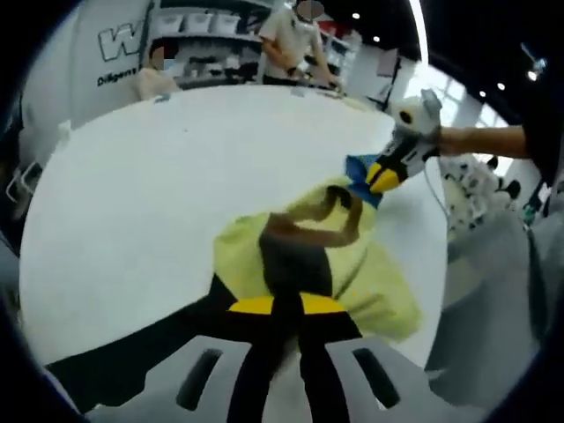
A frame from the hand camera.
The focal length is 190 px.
greater camera distance (point 334,100, point 417,237) = Point 334,100.
closest to lens, point 341,125 or point 432,292 = Point 432,292.
point 411,198 depth value = 32.9 cm.
estimated depth of point 421,233 = 26.7 cm.
Euclidean point 411,198–point 341,125 = 37.4 cm.
true distance point 417,237 to point 415,268 = 6.3 cm.
measured depth of point 415,268 = 22.3 cm.
